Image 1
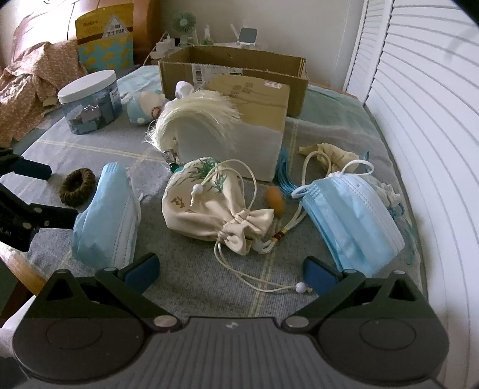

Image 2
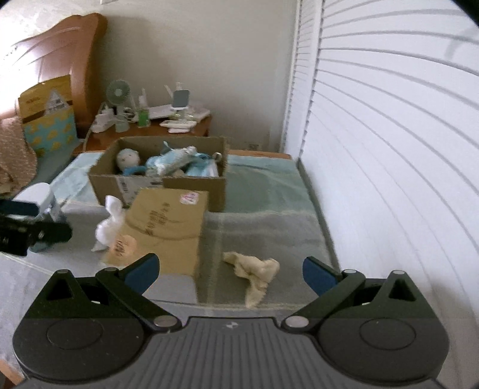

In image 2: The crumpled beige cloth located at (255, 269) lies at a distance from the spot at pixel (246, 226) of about 97 millimetres.
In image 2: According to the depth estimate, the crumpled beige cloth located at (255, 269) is 232 millimetres from the camera.
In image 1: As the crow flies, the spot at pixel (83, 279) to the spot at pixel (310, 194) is 157 millimetres.
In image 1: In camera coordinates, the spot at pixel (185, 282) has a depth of 144 millimetres.
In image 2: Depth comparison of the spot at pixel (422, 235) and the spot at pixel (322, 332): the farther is the spot at pixel (422, 235).
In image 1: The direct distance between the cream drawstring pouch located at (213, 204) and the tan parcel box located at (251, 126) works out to 70 millimetres.
